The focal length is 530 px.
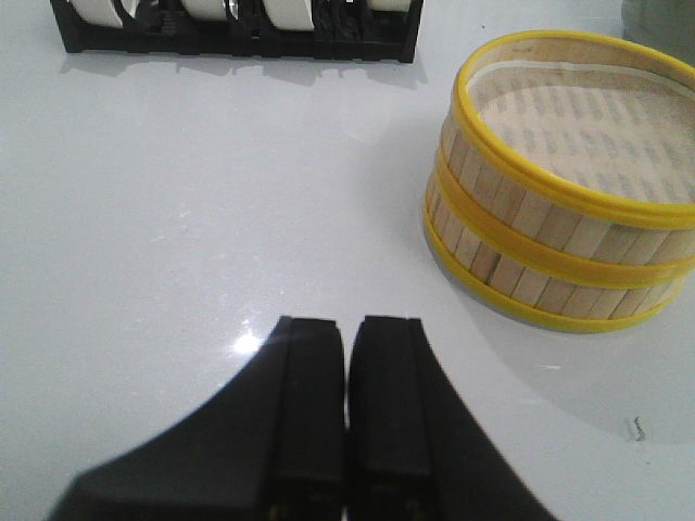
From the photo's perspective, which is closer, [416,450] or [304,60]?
[416,450]

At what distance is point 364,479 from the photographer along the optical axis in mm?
74

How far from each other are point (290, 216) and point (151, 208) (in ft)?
0.38

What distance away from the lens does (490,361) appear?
0.38 m

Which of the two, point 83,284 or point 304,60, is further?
point 304,60

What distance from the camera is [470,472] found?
0.237ft

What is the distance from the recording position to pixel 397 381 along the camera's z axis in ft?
0.30

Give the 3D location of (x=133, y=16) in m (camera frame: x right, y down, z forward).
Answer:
(-0.242, -0.247, 0.603)

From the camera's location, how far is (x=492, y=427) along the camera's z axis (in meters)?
0.34

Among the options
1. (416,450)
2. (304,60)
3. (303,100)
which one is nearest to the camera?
(416,450)

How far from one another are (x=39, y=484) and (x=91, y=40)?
0.48 m

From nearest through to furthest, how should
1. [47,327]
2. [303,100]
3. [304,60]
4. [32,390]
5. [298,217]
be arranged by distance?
[32,390] < [47,327] < [298,217] < [303,100] < [304,60]

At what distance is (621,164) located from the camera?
15.43 inches

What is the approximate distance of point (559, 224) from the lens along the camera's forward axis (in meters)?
0.34

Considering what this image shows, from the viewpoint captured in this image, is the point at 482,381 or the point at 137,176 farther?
the point at 137,176

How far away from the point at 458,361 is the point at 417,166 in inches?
8.45

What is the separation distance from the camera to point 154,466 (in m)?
0.07

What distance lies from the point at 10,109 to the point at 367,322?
556 mm

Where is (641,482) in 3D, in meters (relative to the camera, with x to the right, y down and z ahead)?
(0.179, 0.151, 0.328)

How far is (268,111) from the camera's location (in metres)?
0.56

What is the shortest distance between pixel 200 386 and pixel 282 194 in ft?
0.63

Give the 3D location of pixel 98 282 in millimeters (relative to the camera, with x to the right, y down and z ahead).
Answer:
(-185, 34, 396)

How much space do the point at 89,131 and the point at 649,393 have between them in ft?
1.72
